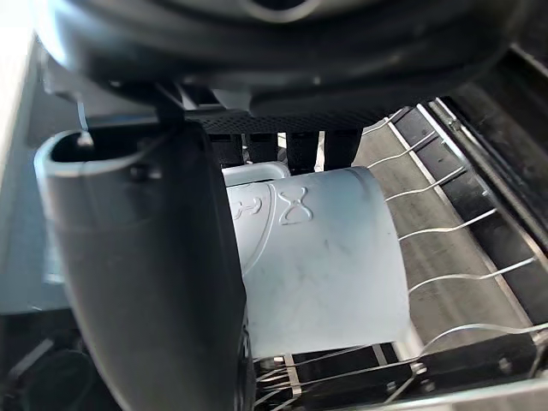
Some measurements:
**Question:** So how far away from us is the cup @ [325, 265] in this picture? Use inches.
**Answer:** ~3.4 inches

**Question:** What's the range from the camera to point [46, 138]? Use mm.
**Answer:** ~302 millimeters

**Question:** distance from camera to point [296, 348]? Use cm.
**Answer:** ~8.5 centimeters

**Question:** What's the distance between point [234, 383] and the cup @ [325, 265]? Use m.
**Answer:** ~0.043 meters

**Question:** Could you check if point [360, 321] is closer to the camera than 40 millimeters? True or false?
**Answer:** false

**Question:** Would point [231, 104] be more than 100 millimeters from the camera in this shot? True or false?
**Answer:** false

